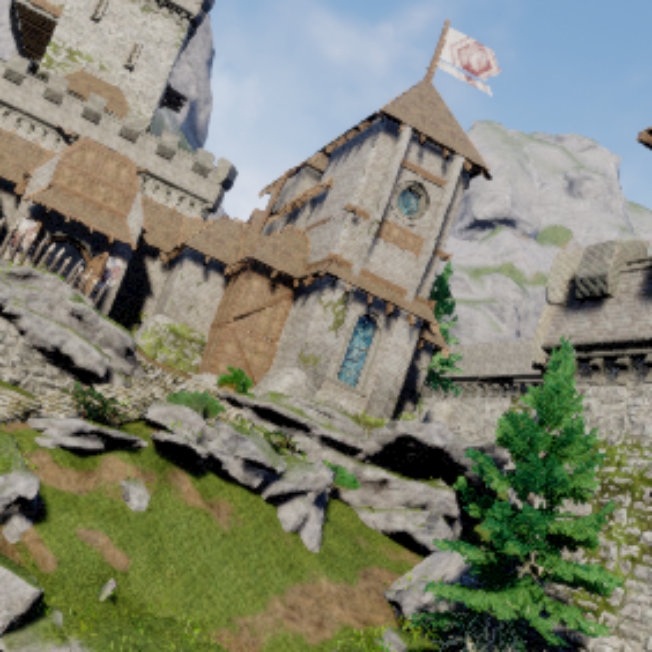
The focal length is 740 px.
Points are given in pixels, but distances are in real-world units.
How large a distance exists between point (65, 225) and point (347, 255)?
1499 centimetres

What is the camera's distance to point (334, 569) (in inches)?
1054

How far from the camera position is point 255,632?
71.3ft

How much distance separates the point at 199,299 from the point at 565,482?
86.4 ft

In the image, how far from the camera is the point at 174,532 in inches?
914

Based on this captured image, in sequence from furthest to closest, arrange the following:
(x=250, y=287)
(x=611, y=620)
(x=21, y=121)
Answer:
(x=21, y=121) > (x=250, y=287) > (x=611, y=620)

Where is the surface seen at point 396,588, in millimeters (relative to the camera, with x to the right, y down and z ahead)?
(2369, 9662, 27267)

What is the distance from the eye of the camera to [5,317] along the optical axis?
28847 millimetres

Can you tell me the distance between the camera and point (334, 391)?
3785 centimetres

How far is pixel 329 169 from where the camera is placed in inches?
1762

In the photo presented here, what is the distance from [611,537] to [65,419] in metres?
16.8

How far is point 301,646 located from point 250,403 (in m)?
14.5

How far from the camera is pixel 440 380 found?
46.5 metres

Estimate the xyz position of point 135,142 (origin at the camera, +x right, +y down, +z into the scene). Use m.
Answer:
(-14.62, -13.65, 54.87)

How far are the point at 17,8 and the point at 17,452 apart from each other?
5138 centimetres

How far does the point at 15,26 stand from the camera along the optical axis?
61967mm

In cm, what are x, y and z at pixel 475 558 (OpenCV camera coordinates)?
(334, 553, 1797)

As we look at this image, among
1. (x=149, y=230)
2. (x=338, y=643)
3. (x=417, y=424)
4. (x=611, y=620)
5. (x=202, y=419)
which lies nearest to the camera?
(x=611, y=620)

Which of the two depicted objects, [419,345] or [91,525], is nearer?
[91,525]

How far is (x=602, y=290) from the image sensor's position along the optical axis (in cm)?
2541

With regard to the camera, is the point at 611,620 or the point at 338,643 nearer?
the point at 611,620

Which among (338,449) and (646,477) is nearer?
(646,477)

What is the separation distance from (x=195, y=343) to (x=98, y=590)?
2195 cm
